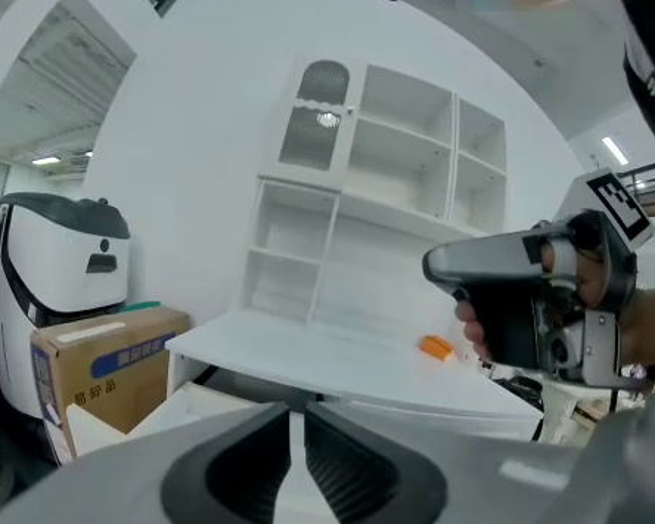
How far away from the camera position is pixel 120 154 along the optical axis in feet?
3.030

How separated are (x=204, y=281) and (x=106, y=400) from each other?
630mm

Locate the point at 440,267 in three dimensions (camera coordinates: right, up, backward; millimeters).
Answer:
(77, -3, -148)

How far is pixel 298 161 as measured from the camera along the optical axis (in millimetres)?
752

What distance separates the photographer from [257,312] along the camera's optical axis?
83.4cm

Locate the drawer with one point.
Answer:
(95, 433)

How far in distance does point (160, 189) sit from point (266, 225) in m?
0.626

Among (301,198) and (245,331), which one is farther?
(301,198)

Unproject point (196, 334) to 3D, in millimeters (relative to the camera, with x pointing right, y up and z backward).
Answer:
(-308, -168, -451)

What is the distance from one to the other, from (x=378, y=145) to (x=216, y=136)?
76.9 centimetres

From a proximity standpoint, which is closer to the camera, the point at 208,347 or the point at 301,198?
the point at 208,347

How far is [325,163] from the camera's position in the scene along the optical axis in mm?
758

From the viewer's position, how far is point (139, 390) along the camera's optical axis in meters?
0.508

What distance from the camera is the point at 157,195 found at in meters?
0.926

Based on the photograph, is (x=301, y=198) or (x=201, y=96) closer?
(x=301, y=198)

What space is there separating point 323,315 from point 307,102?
2.838 feet

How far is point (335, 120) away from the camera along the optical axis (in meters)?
0.770

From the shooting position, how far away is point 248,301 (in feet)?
2.861
